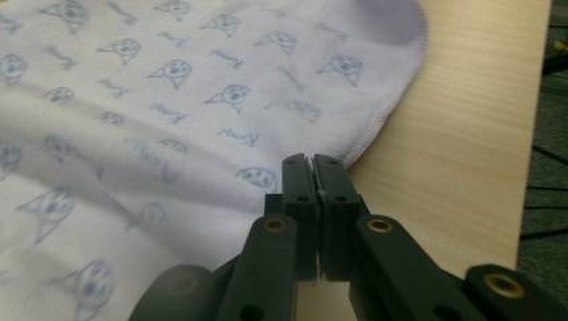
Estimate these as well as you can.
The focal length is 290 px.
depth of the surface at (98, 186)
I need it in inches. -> 6.0 in
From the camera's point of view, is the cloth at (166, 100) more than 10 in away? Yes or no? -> no
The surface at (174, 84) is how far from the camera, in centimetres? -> 19.6 cm
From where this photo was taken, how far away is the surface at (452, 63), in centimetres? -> 19.3 cm
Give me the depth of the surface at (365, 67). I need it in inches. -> 7.5 in
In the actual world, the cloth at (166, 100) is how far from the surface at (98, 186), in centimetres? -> 6.7 cm
